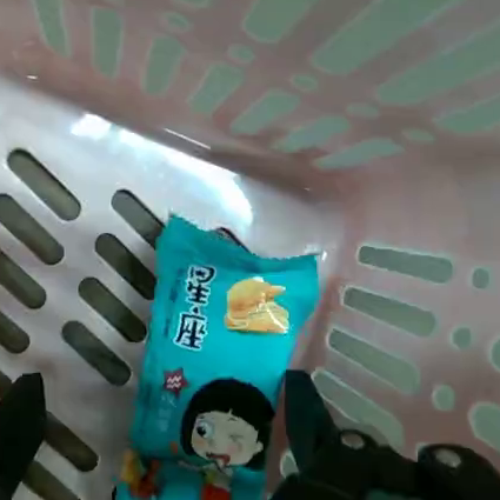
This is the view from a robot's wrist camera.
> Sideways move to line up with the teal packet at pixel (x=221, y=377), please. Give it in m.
right by 0.018
